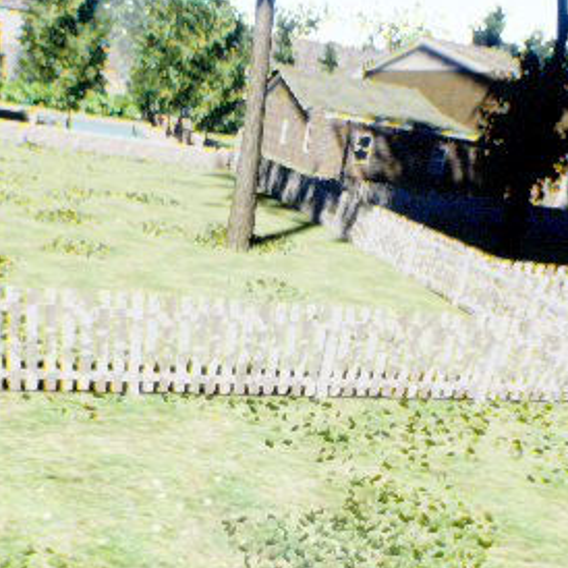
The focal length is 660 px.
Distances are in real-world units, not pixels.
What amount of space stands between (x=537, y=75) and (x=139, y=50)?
4892cm

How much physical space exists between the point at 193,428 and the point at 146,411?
0.65m

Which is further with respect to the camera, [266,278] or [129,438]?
[266,278]

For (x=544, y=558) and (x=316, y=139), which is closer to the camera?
(x=544, y=558)

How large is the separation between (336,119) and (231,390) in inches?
1295

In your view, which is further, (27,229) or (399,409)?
(27,229)

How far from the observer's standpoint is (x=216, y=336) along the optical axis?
321 inches

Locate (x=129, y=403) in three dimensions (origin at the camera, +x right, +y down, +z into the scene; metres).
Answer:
(-1.87, 1.46, 7.85)

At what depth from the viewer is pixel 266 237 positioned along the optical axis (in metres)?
19.7

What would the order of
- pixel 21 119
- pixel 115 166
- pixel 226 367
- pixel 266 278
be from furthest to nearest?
pixel 21 119 → pixel 115 166 → pixel 266 278 → pixel 226 367

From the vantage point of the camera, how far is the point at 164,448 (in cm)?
690

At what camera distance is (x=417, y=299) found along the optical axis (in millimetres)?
15251

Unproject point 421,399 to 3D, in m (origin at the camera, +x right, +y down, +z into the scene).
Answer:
(1.95, 1.66, 9.30)

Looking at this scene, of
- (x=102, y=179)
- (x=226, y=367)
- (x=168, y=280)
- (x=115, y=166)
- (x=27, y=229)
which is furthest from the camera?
(x=115, y=166)

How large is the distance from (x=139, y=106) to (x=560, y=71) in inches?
1933

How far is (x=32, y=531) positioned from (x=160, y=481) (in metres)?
1.31

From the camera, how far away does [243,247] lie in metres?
17.6

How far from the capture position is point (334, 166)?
136 feet

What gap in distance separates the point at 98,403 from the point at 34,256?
22.9 feet

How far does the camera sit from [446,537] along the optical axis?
603 centimetres

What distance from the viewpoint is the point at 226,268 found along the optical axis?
1532 centimetres

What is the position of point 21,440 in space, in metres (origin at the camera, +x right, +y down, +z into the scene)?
(-2.71, 1.62, 6.62)

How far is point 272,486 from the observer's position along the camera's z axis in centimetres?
649
